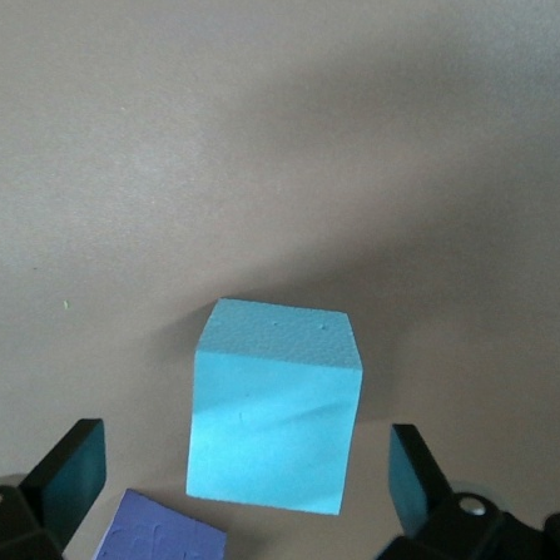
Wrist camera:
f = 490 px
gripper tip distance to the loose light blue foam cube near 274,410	1.7 centimeters
